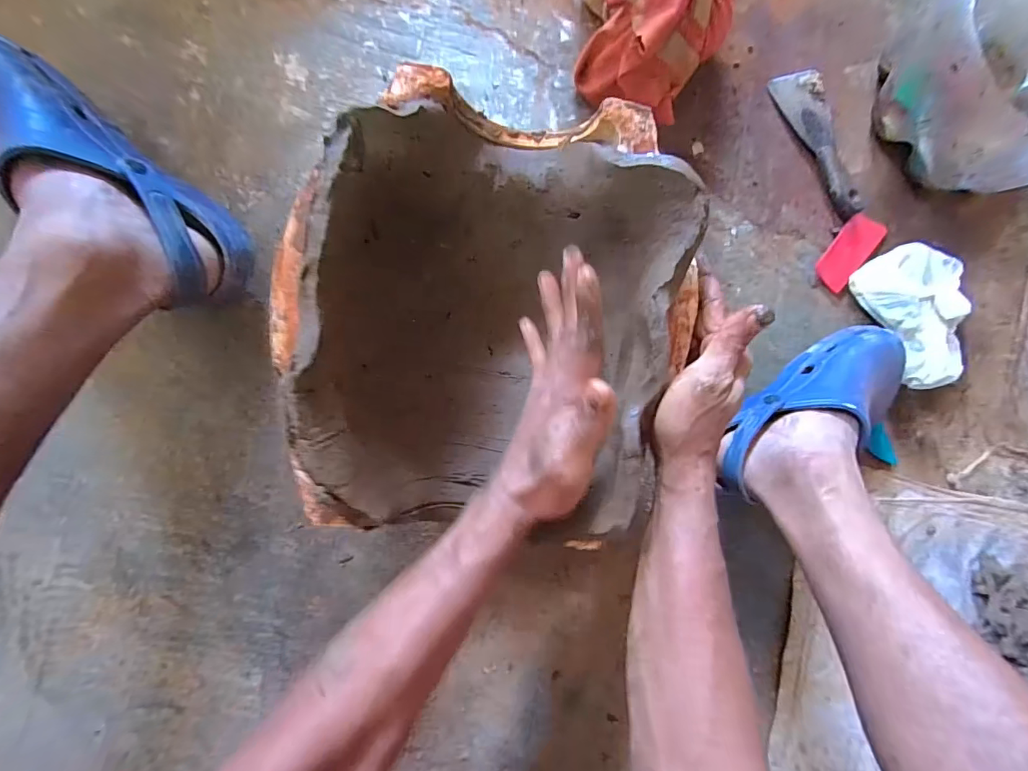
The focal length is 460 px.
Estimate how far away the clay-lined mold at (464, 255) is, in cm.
37.2
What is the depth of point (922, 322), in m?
0.503
